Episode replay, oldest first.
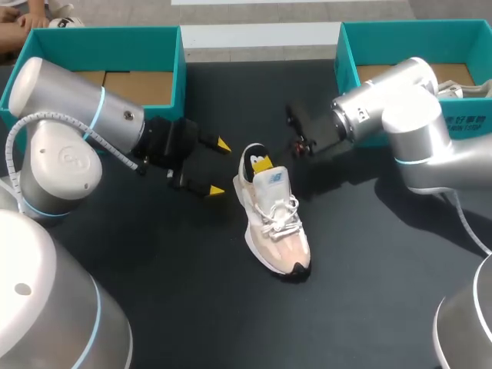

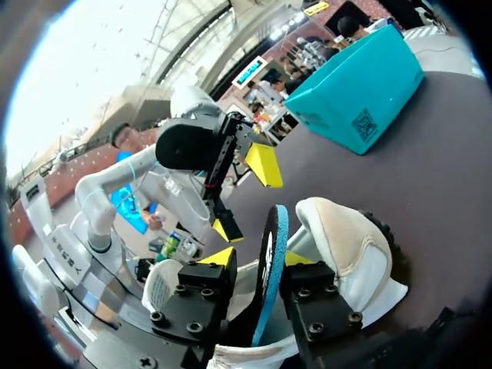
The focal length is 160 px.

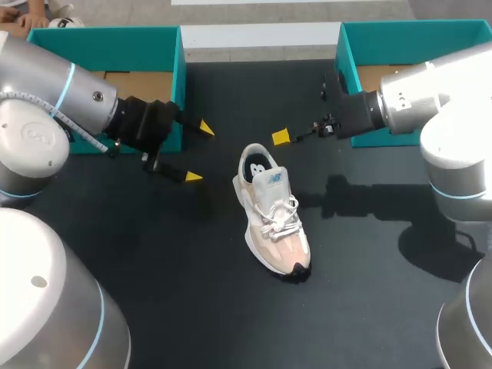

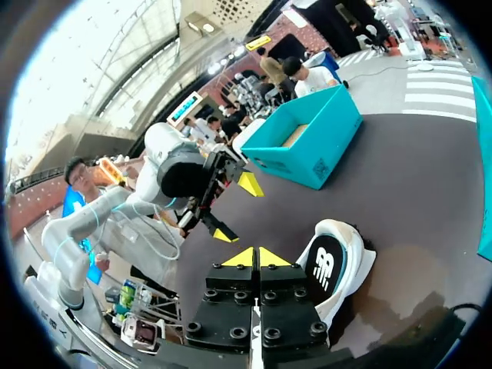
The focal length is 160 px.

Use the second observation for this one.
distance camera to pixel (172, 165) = 193 mm
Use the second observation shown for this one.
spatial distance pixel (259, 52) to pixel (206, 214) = 7279 mm
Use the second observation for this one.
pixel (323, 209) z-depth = 78 mm
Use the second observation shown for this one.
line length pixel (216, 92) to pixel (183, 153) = 7539 mm
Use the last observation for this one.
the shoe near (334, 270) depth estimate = 170 mm
